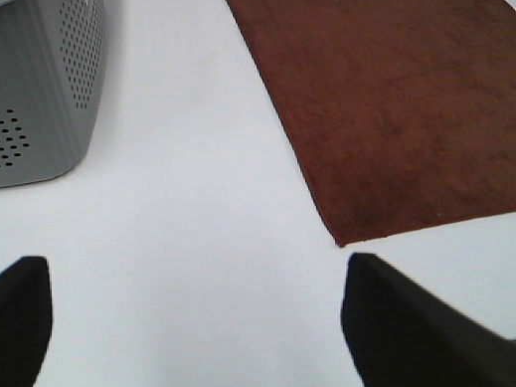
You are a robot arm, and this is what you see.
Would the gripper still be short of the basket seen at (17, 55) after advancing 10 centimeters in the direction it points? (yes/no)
yes

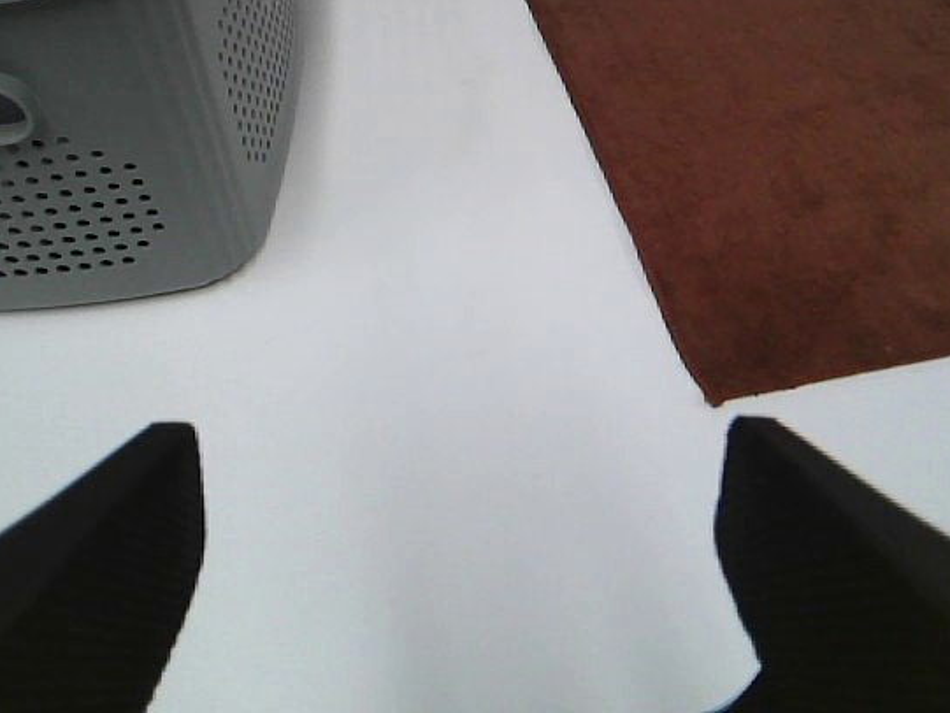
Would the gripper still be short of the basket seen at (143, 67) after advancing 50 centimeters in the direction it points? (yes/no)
no

